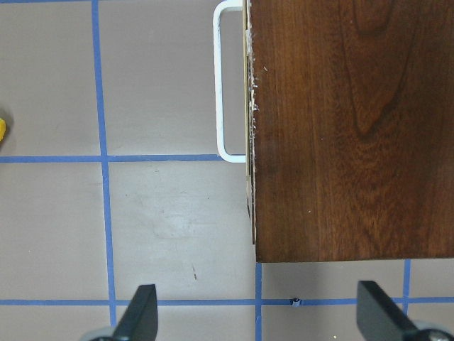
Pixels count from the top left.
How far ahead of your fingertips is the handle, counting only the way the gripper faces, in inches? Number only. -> 7.9
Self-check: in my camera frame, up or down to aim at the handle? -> up
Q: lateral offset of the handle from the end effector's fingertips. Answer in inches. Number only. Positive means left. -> 0.5
